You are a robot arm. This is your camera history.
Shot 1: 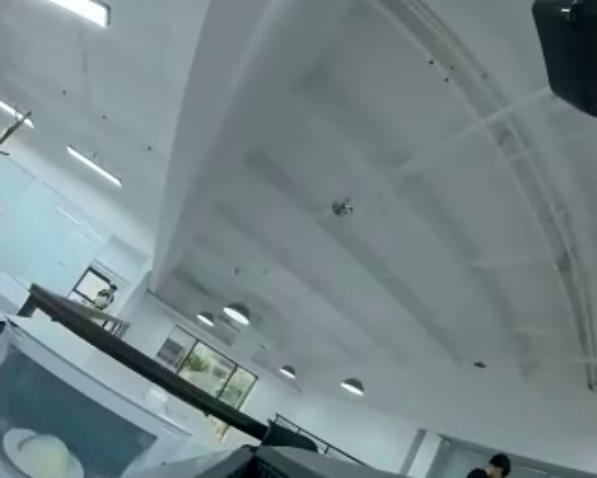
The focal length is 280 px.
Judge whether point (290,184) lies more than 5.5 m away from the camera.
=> No
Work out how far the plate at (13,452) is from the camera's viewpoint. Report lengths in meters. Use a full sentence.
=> Judging by eye, the plate at (13,452) is 0.21 m from the camera.
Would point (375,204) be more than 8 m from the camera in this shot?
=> No
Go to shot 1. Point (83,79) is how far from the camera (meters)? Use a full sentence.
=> Relative to the camera, point (83,79) sits at a depth of 3.17 m.
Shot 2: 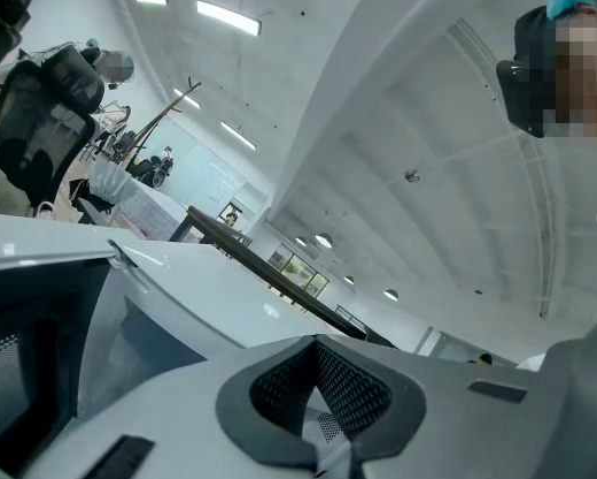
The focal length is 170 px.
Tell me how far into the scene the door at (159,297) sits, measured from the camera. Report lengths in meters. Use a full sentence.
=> The door at (159,297) sits 0.11 m from the camera.
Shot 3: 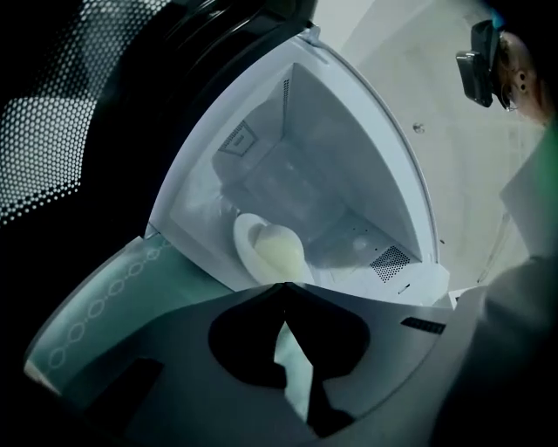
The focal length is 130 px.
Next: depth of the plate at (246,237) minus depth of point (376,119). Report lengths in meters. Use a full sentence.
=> From the camera, the plate at (246,237) is more distant than point (376,119) by 0.08 m.
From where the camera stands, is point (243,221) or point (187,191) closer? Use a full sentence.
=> Comparing point (243,221) with point (187,191), the nearer to the camera is point (187,191).
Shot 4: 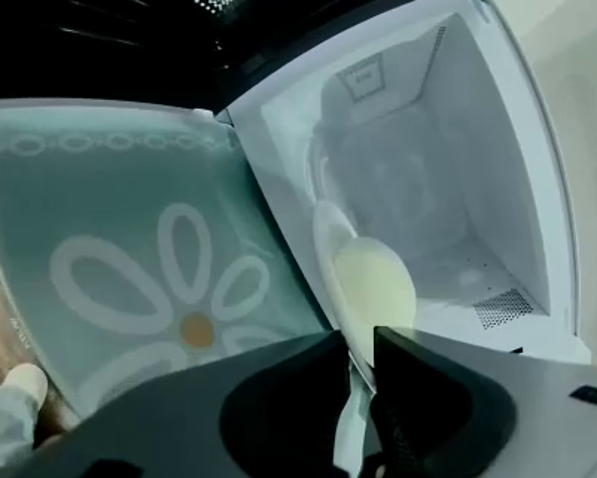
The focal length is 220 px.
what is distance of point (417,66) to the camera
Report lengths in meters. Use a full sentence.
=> Point (417,66) lies at roughly 0.19 m from the camera.
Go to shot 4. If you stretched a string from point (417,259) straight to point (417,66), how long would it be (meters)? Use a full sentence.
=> distance from point (417,259) to point (417,66) is roughly 0.32 m
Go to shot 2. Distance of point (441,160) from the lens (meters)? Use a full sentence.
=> The distance between the lens and point (441,160) is 1.98 m.
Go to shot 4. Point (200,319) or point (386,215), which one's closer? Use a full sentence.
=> Of point (386,215) and point (200,319), the shallower in depth is point (200,319).
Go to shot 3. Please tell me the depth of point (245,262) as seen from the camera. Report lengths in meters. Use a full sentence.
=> Measured from the camera, point (245,262) is 0.14 m away.
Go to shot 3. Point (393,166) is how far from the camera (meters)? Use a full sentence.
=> The camera's distance to point (393,166) comes out to 0.09 m.
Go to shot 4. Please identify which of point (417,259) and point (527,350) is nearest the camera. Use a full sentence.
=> Between point (417,259) and point (527,350), the lens is nearest to point (527,350).
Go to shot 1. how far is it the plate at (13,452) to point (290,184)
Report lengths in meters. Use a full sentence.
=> The 3D distance between the plate at (13,452) and point (290,184) comes to 3.55 m.
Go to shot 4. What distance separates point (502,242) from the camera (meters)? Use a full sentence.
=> The range from the camera to point (502,242) is 0.22 m.
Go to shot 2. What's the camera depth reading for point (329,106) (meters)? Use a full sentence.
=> The picture puts point (329,106) at a depth of 1.16 m.
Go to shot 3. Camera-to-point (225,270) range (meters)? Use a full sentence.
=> Seen from the camera, point (225,270) lies at a depth of 0.13 m.
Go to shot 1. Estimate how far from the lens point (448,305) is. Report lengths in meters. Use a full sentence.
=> The picture puts point (448,305) at a depth of 3.81 m.
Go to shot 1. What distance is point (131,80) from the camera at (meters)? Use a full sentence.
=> Judging by eye, point (131,80) is 3.13 m from the camera.
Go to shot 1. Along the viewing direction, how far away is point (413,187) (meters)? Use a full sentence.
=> Measured from the camera, point (413,187) is 2.93 m away.
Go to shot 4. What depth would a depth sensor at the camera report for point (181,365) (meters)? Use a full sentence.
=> In camera coordinates, point (181,365) has a depth of 0.11 m.
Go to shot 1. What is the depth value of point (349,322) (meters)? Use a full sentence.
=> Point (349,322) has a depth from the camera of 5.15 m.
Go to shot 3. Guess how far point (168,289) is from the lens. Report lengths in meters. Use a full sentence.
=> Looking through the camera, point (168,289) is about 0.10 m away.
